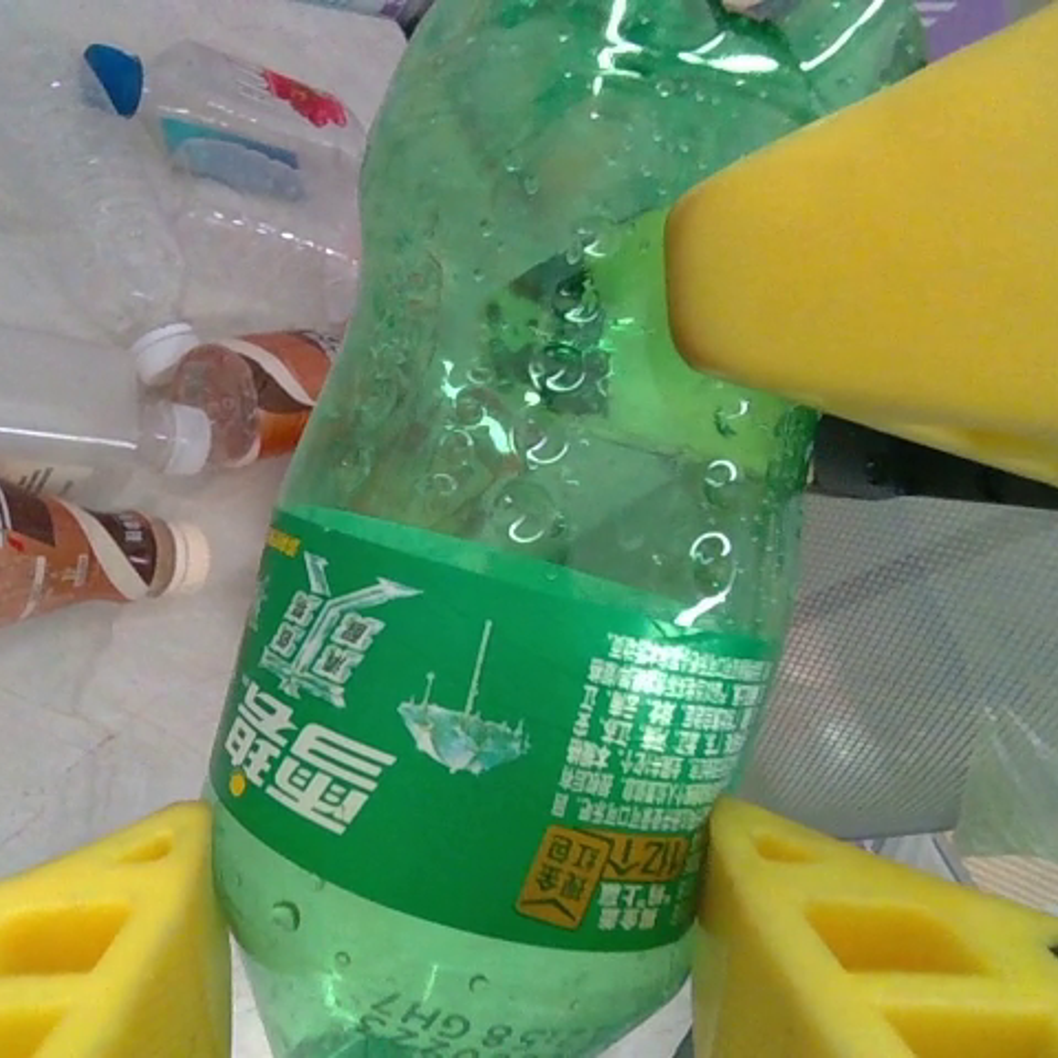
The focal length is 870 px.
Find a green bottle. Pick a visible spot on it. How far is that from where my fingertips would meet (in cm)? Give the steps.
Where the fingertips would meet: at (462, 859), depth: about 9.3 cm
Green bottle: at (534, 552), depth: about 7.7 cm
Forward = object depth - fingertip depth = 7.7 - 9.3 = -1.6 cm
Right of the fingertips: about 0.6 cm
Down from the fingertips: about -3.3 cm
Straight-line distance = sqrt(forward^2 + right^2 + down^2) = sqrt((-1.6)^2 + 0.6^2 + (-3.3)^2) = 3.7 cm
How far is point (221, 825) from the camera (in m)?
0.088
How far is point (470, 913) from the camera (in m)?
0.076
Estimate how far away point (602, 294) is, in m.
0.080
